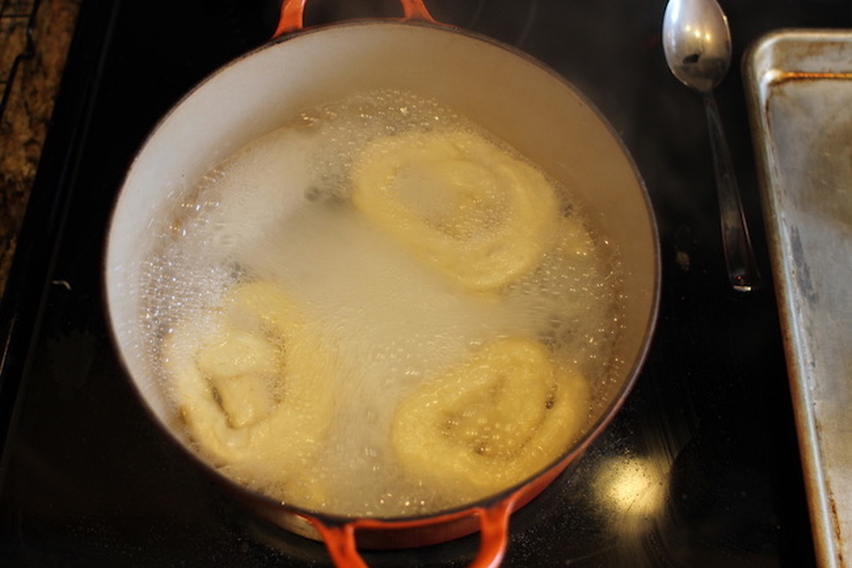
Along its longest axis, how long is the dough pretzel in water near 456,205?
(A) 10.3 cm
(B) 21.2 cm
A
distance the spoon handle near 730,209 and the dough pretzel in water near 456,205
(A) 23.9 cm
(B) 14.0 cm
B
